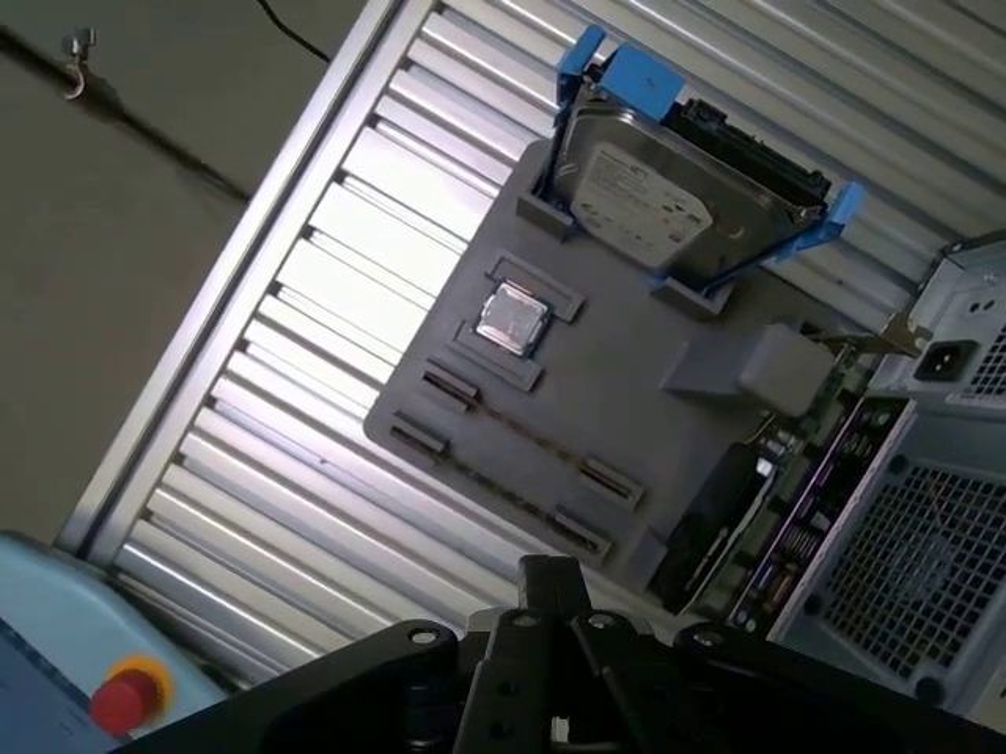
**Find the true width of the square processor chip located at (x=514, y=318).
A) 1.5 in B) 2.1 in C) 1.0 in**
A

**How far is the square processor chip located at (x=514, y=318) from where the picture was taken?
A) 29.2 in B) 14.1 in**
B

